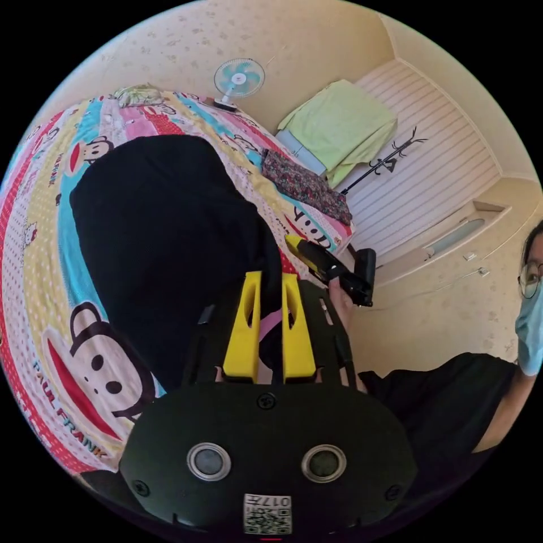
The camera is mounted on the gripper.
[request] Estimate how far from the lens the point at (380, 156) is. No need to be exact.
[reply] about 125 centimeters
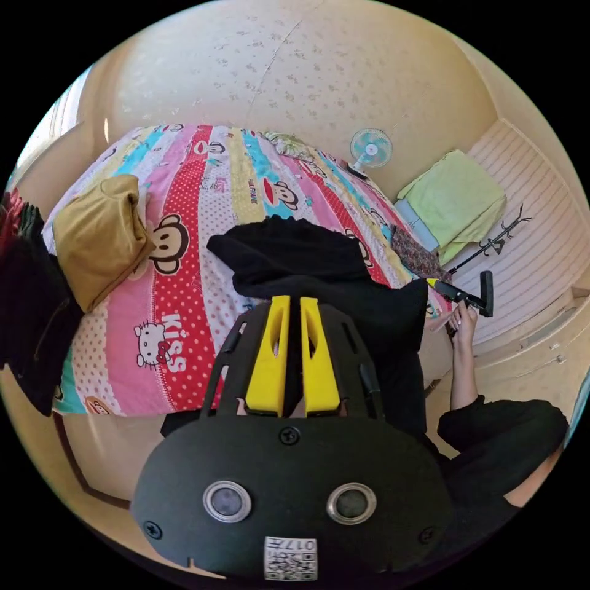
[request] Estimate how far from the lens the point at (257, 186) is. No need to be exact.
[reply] about 55 centimeters
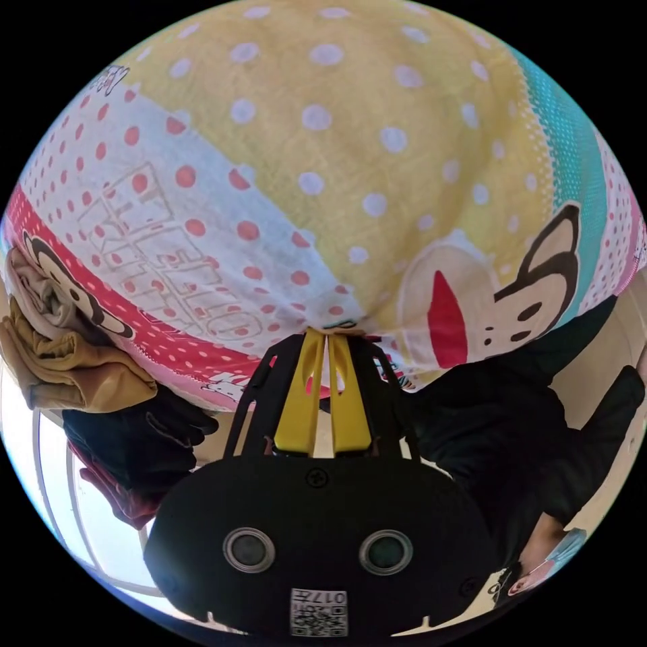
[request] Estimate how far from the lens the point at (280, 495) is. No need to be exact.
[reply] about 4 centimeters
